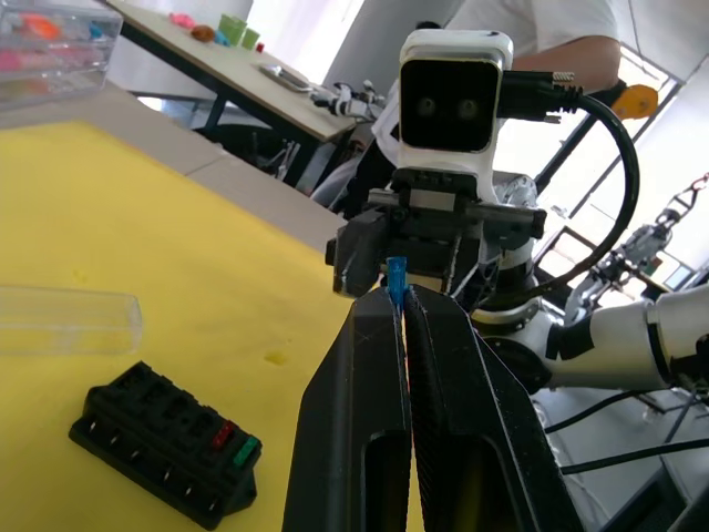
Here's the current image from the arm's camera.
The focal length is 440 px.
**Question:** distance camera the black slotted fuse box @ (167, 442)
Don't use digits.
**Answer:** Two hundred sixteen millimetres.

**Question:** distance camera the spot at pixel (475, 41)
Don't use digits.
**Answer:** One hundred eighty millimetres.

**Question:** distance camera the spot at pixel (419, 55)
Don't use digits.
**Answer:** One hundred eighty-three millimetres.

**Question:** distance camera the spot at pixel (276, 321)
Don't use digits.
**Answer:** Three hundred ninety-three millimetres.

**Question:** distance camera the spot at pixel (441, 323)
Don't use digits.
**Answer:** Seventy-four millimetres.

